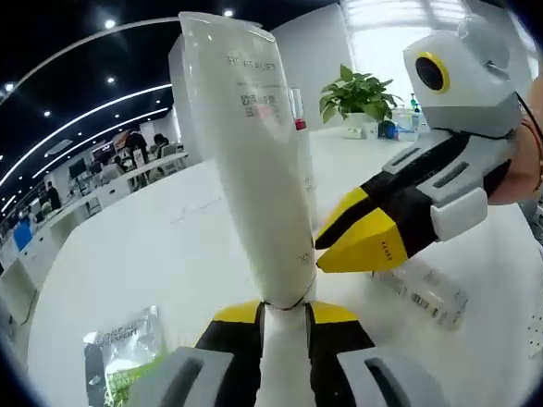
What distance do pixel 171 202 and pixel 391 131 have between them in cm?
90.6

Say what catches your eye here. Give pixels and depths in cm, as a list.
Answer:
- potted plant (357, 96): 73.8 cm
- barcode (420, 299): 9.5 cm
- Revitalift tube (251, 163): 7.0 cm
- smooth white table (163, 265): 22.0 cm

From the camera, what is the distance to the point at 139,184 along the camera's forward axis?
9.469 ft

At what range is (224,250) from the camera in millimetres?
231

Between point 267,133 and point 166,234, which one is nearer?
point 267,133

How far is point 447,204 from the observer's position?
0.060 meters

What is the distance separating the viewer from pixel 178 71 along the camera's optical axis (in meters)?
2.059

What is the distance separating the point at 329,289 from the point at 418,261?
7.9cm

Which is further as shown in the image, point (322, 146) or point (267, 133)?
point (322, 146)

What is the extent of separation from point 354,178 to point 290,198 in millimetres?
327

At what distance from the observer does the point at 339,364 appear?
4.8 cm

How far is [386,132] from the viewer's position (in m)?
0.757

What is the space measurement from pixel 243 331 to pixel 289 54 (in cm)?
307.2

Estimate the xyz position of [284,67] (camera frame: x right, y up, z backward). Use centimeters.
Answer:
(15.7, 198.6, -235.8)

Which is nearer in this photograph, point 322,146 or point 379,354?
point 379,354

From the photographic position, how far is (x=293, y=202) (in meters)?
0.084

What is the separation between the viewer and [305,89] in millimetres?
2300

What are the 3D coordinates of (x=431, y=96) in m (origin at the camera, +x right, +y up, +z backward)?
(0.100, 0.071, -0.079)
